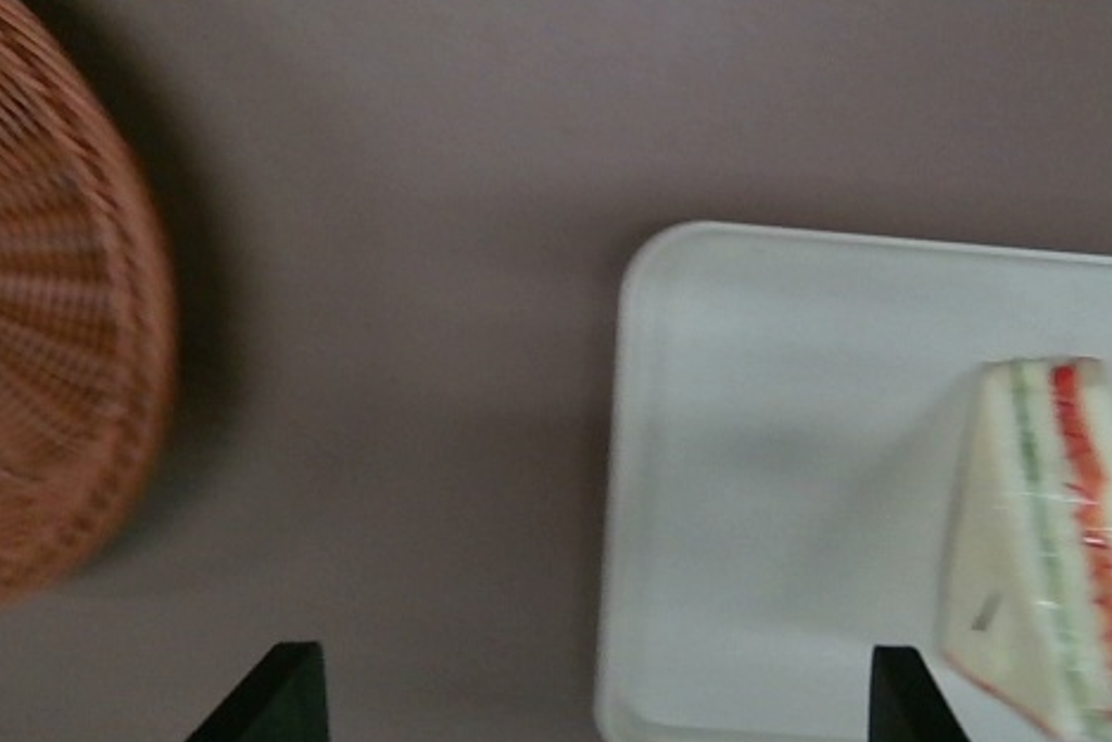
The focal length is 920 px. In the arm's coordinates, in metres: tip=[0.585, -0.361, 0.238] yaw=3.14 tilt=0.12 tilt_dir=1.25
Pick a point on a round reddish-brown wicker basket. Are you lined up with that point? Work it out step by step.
Round reddish-brown wicker basket: pixel (41, 317)
Where the gripper would land: (661, 332)
Gap right in the image: about -0.257 m
Gap up in the image: about 0.012 m
Image right, in the arm's axes = (cos(yaw), sin(yaw)) = (cos(3.14), sin(3.14)) = (-1.000, 0.002)
Image up, in the arm's axes = (-sin(yaw), cos(yaw)) = (-0.002, -1.000)
Move = gap right * image right + gap up * image up = -0.257 * (-1.000, 0.002) + 0.012 * (-0.002, -1.000) = (0.257, -0.013) m
New position = tip + move = (0.585, -0.361) + (0.257, -0.013) = (0.842, -0.374) m
Distance to move = sqrt(0.257^2 + (-0.013)^2) = 0.257 m
Lined up (within 0.02 m)? 0.257 >= 0.02, so no
